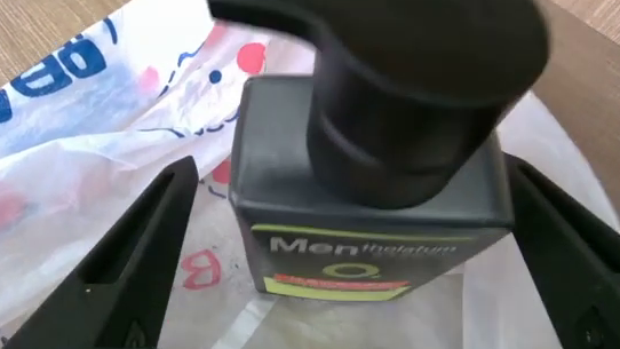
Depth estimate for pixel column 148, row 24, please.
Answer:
14.1 cm
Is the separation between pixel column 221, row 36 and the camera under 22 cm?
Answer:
yes
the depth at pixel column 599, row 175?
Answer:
19.3 cm
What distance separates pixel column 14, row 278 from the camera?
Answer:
13.2 cm
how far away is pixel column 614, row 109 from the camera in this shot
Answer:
21.9 cm
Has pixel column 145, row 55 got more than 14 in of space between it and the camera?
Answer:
no
